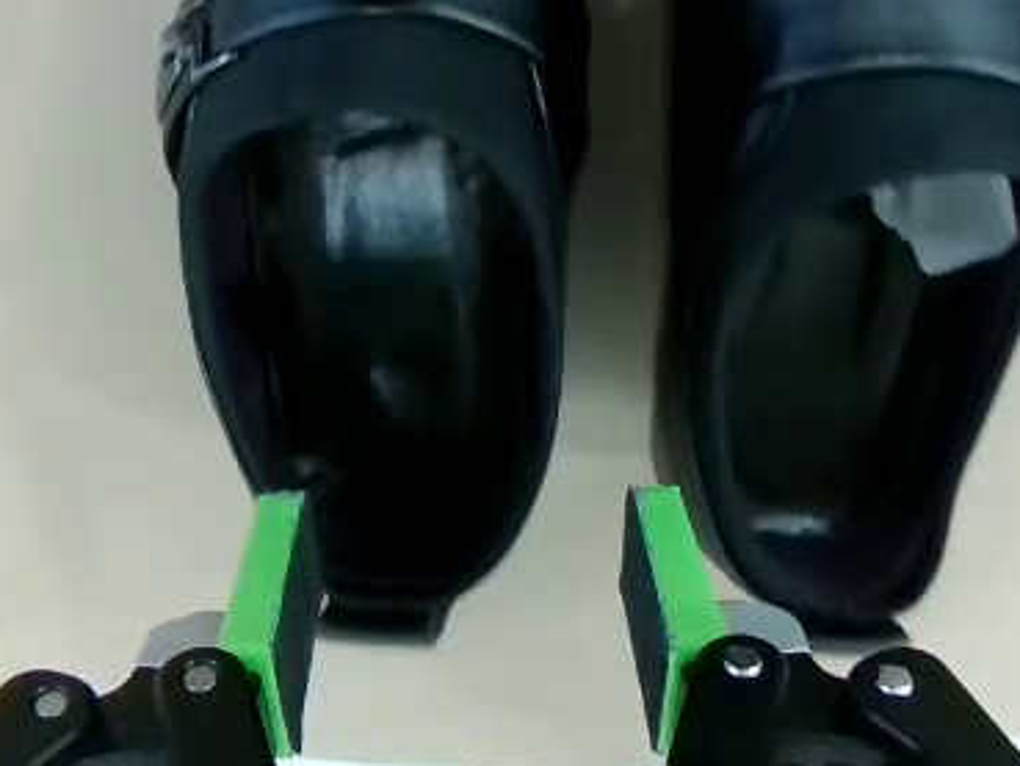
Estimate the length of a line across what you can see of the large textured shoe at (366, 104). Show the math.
True span ≈ 7.6 cm
Opposite edges: (161, 100), (584, 109)
Apparent span = √((584 - 161)² + (109 - 100)²) = 423 px
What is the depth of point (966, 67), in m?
0.147
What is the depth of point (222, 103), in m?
0.156
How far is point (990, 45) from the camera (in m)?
0.148
